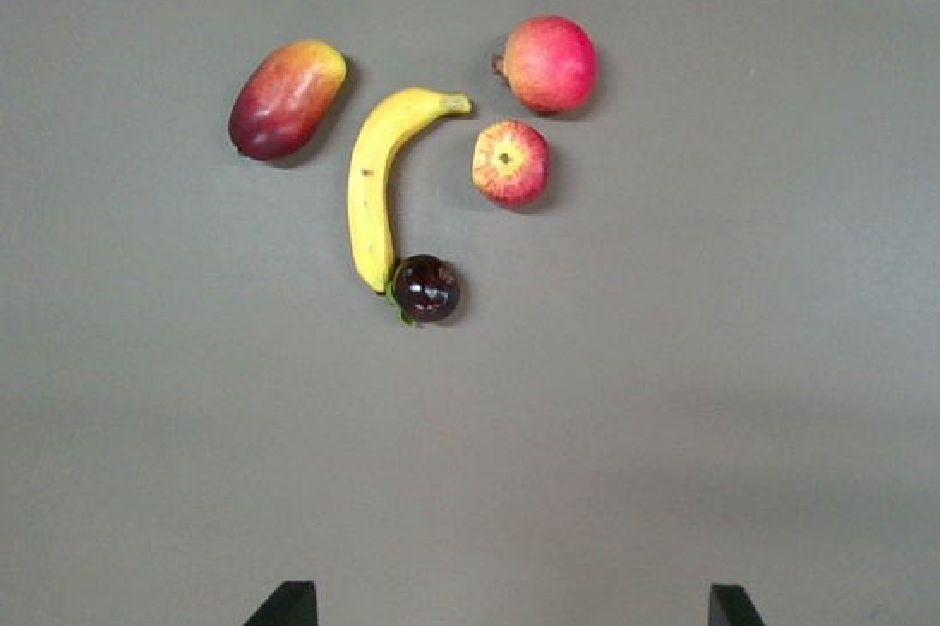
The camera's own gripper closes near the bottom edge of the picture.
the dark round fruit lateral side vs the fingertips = left
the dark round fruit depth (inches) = 22.7
